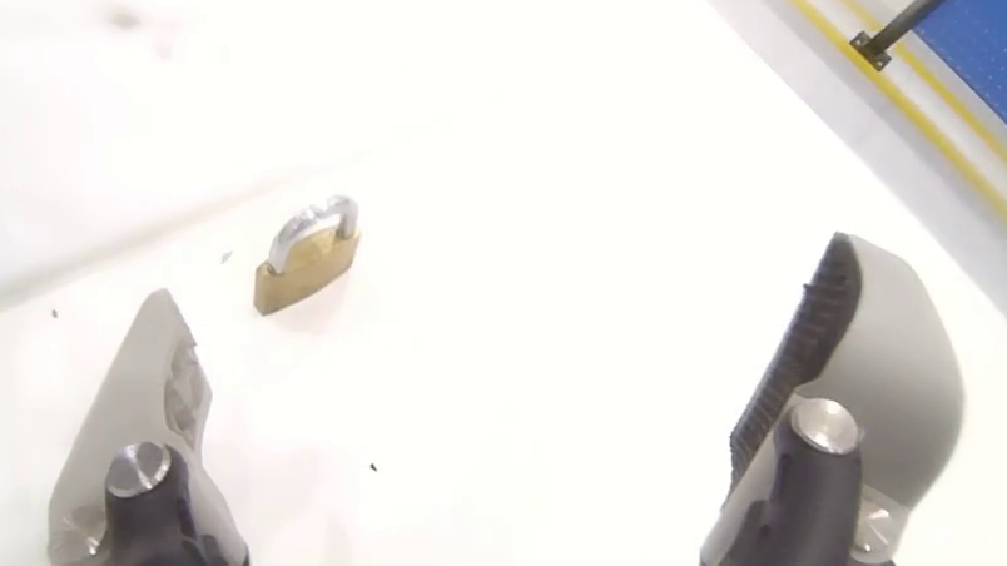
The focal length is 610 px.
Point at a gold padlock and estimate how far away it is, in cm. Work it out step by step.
Location: (309, 267)
Edges: (254, 284), (358, 222)
Apparent size = sqrt((358 - 254)**2 + (284 - 222)**2) = 121 px
Actual size ~ 4.8 cm
Distance from the camera = focal length * actual size / apparent size = 610 * 4.8 / 121 = 24.2 cm
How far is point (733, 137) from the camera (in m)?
0.42
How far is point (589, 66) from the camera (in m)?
0.40
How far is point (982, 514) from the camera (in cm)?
35.2
